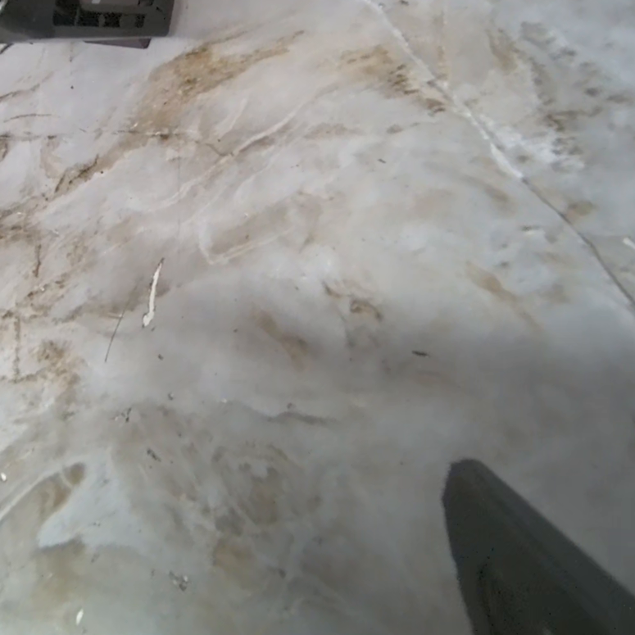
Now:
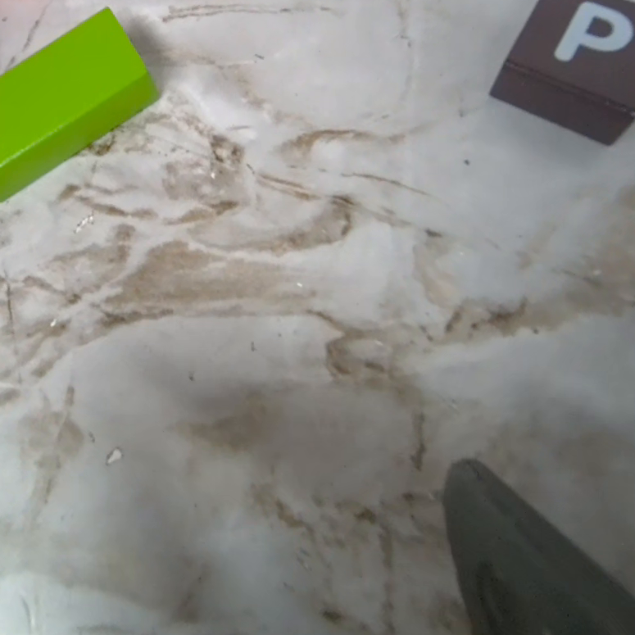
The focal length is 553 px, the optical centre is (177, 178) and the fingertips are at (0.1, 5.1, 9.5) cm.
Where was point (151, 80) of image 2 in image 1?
out of view
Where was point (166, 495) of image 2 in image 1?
out of view
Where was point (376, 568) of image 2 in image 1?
[12, 341]
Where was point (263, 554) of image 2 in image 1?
out of view
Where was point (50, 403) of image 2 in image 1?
out of view
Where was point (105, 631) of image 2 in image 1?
out of view
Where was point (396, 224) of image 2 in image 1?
[32, 139]
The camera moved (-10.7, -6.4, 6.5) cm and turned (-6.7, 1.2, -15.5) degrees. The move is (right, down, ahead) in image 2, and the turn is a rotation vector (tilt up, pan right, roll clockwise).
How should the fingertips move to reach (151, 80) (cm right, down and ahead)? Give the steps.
Match in image 1: out of view, so can't triangulate
Estimated depth ~ 16.3 cm
Right of the camera ~ -0.8 cm
Down from the camera ~ -2.7 cm
Offset = (right, down, depth) - fingertips = (-0.8, -2.7, 16.3) - (0.1, 5.1, 9.5) = (-0.9, -7.8, 6.8) cm
Between the fingers? no
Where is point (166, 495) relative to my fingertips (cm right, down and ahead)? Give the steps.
Match in image 1: out of view, so can't triangulate
Estimated depth ~ 12.9 cm
Right of the camera ~ -0.2 cm
Down from the camera ~ 6.9 cm
Offset = (right, down, depth) - fingertips = (-0.2, 6.9, 12.9) - (0.1, 5.1, 9.5) = (-0.3, 1.8, 3.4) cm
Between the fingers? no
